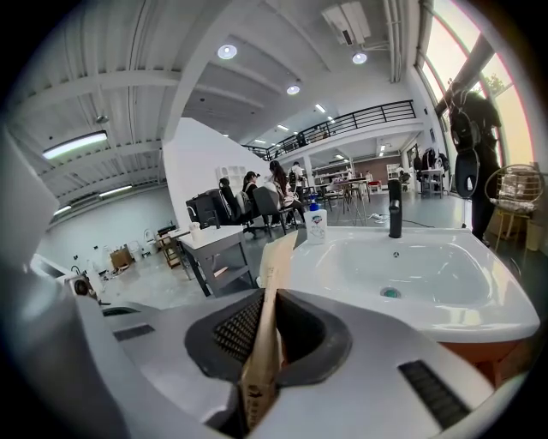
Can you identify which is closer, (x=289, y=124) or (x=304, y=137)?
(x=304, y=137)

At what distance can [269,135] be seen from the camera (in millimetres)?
7749

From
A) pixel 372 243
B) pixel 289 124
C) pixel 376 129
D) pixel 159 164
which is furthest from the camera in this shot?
pixel 289 124

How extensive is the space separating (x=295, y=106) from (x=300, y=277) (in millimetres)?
8022

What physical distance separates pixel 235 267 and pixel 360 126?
6661mm

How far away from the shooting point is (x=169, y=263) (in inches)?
92.86

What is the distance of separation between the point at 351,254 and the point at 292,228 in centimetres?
193.0

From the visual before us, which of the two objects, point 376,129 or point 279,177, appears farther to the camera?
point 376,129

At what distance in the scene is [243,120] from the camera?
6.196 meters

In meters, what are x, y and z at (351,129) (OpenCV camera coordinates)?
(3.241, -4.020, 4.181)

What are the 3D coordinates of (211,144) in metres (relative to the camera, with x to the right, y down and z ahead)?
(-1.892, -2.451, 3.322)

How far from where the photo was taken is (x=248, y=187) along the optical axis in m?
2.180

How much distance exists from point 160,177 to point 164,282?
396.4 centimetres

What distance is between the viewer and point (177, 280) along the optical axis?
6.010ft

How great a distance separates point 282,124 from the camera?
6.789 metres

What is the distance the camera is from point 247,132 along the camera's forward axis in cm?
714.8

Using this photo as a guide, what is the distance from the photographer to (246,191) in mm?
2204

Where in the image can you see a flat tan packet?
(272, 284)
